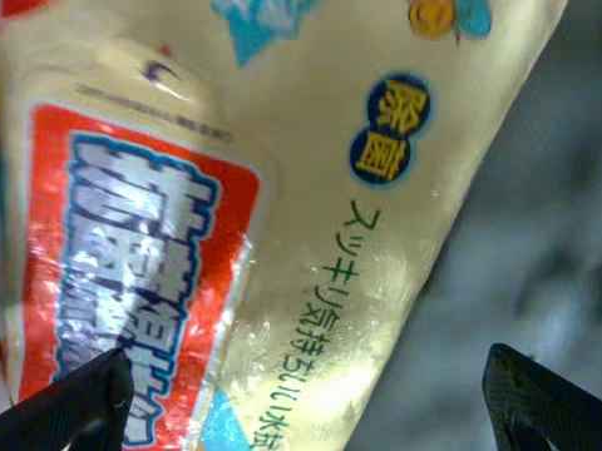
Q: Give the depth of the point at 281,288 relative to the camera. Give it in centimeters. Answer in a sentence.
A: The point at 281,288 sits 10.2 centimeters from the camera.
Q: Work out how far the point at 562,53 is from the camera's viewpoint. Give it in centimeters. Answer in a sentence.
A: The depth of the point at 562,53 is 9.1 centimeters.
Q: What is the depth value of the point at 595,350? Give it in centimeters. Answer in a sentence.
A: The point at 595,350 has a depth from the camera of 13.4 centimeters.
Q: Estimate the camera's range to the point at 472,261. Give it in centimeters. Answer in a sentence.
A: The distance from the camera to the point at 472,261 is 11.4 centimeters.
